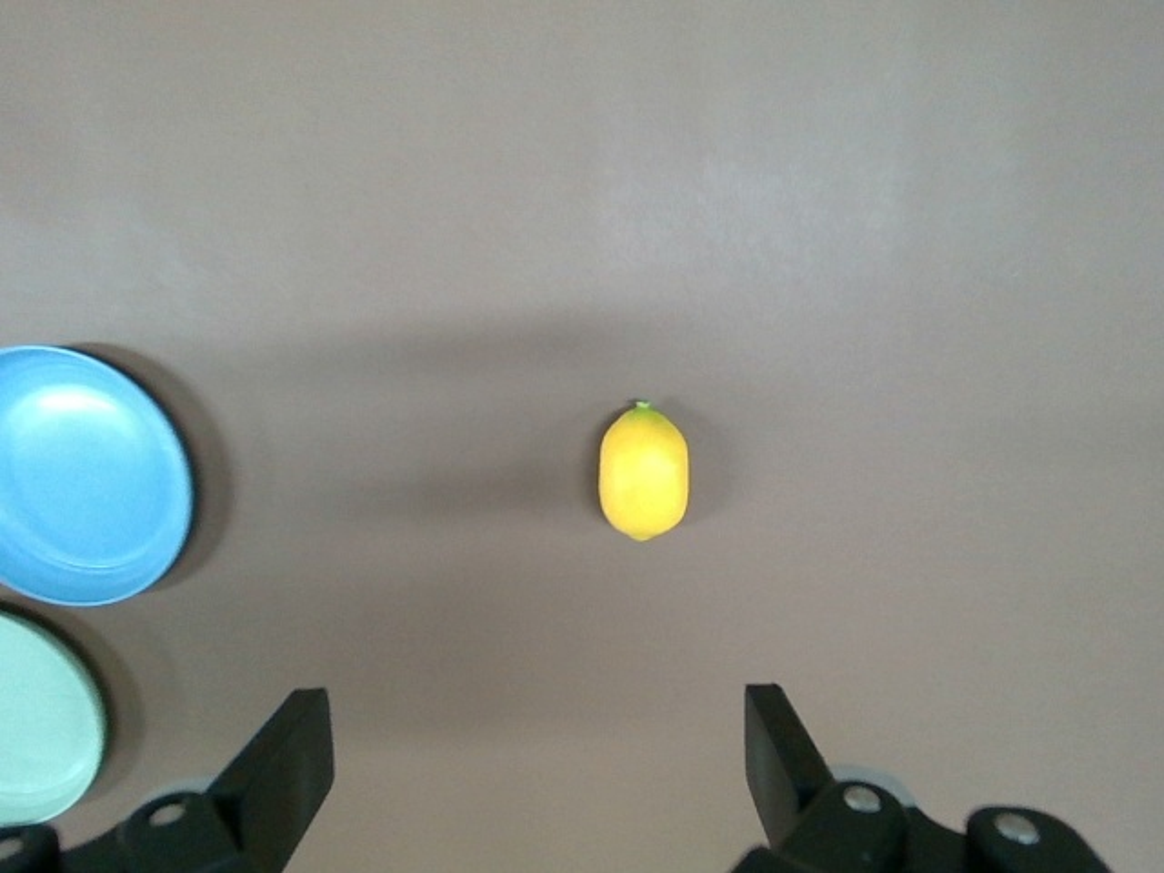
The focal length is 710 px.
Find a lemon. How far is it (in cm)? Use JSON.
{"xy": [642, 471], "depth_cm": 44.6}
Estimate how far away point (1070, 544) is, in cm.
49.0
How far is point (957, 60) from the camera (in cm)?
42.9
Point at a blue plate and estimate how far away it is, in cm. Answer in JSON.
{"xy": [84, 475], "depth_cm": 52.8}
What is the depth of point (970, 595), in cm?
50.4
